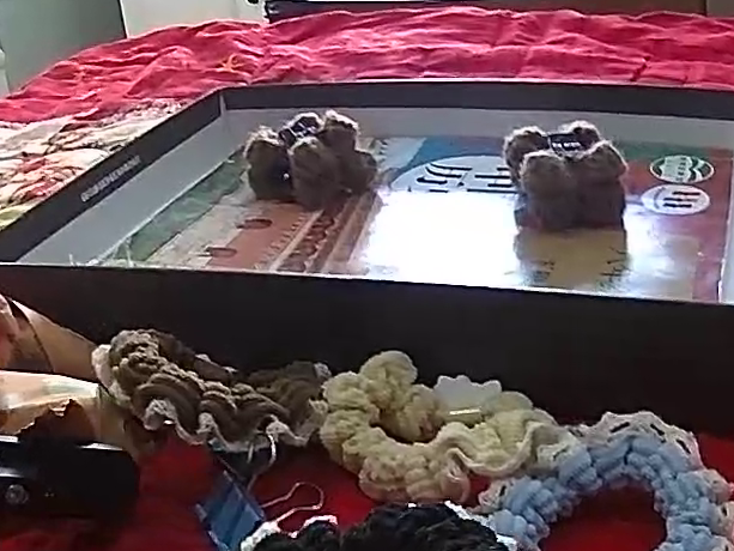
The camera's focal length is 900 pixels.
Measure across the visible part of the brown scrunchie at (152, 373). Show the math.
True size ≈ 6.5 cm
Edge pixels: (95, 369), (318, 417)
Size in pixels = √((318 - 95)² + (417 - 369)²) = 228 px
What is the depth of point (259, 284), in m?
0.272
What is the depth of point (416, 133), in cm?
45.8
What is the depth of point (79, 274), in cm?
29.2
